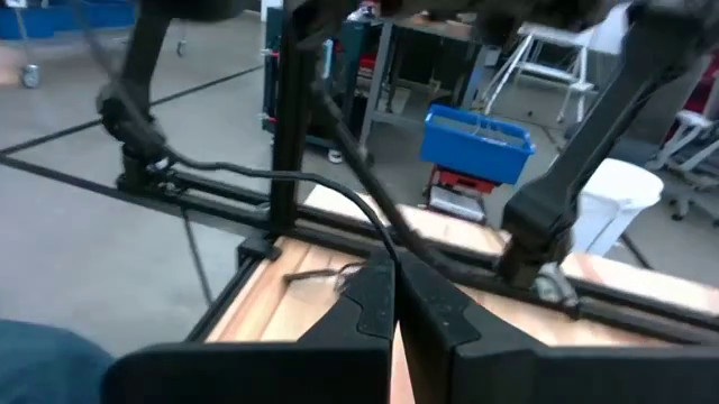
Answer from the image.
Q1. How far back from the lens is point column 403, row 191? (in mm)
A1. 2290 mm

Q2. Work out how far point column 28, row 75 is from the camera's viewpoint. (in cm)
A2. 257.1 cm

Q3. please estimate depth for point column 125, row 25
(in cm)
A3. 327.4 cm

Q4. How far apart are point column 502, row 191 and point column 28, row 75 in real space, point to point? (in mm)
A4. 3468 mm

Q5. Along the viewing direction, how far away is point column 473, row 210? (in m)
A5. 2.045 m

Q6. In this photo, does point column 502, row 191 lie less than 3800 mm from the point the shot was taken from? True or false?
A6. true

